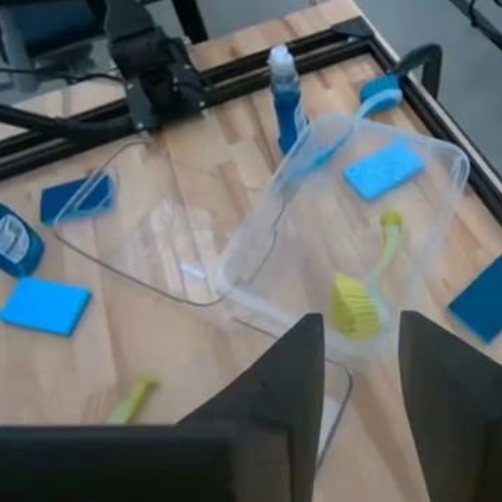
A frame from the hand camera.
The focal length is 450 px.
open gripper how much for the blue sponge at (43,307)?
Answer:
Around 6.6 cm across.
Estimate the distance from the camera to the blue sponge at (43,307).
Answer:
Maybe 59.0 cm.
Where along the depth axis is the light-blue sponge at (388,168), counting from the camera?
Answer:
Roughly 65.3 cm from the viewpoint.
